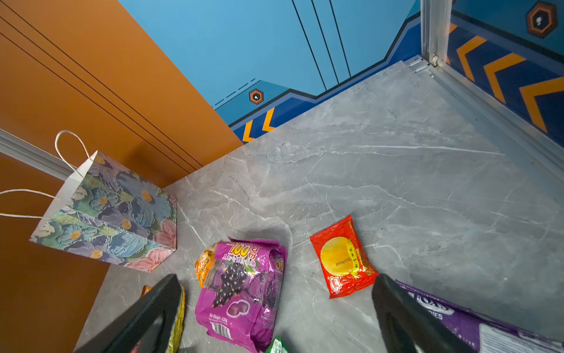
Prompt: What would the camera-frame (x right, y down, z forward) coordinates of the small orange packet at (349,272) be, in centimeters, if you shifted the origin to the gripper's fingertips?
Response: (11.5, 9.5, 21.2)

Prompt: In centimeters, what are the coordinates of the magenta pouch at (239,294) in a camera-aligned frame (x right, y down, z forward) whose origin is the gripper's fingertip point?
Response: (-6.3, 14.7, 24.7)

